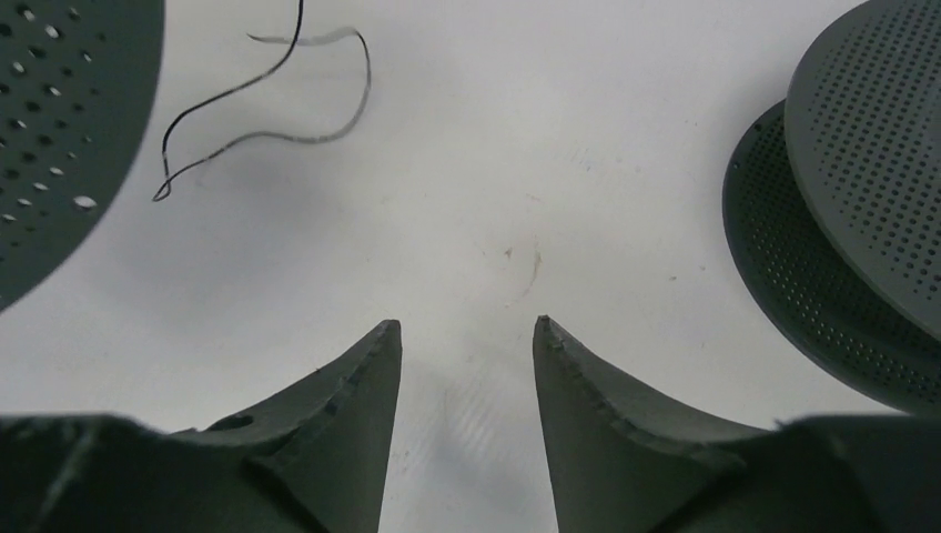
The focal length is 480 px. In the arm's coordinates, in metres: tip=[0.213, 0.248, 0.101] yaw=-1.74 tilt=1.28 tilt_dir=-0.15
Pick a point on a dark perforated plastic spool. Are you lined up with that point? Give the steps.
Dark perforated plastic spool: at (80, 44)
Spot straight below the gripper: (483, 380)
Offset right in the image ≈ -0.069 m
Offset up in the image ≈ 0.035 m
Image right, in the arm's axes = (cos(yaw), sin(yaw)) = (cos(-1.74), sin(-1.74)) = (-0.168, -0.986)
Image up, in the arm's axes = (-sin(yaw), cos(yaw)) = (0.986, -0.168)
Move = offset right × image right + offset up × image up = -0.069 × (-0.168, -0.986) + 0.035 × (0.986, -0.168) = (0.046, 0.062) m
Target = tip + move = (0.213, 0.248) + (0.046, 0.062) = (0.259, 0.310) m
Distance to move = √(0.046² + 0.062²) = 0.077 m
Lined up (within 0.02 m)? 0.077 ≥ 0.02, so no
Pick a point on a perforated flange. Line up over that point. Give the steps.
Perforated flange: at (863, 104)
Spot straight below the gripper: (483, 380)
Offset right in the image ≈ 0.168 m
Offset up in the image ≈ 0.103 m
Image right, in the arm's axes = (cos(yaw), sin(yaw)) = (cos(-1.74), sin(-1.74)) = (-0.168, -0.986)
Image up, in the arm's axes = (-sin(yaw), cos(yaw)) = (0.986, -0.168)
Move = offset right × image right + offset up × image up = 0.168 × (-0.168, -0.986) + 0.103 × (0.986, -0.168) = (0.073, -0.183) m
Target = tip + move = (0.213, 0.248) + (0.073, -0.183) = (0.286, 0.065) m
Distance to move = √(0.073² + (-0.183)²) = 0.197 m
Lined up before moving (within 0.02 m)? 0.197 ≥ 0.02, so no
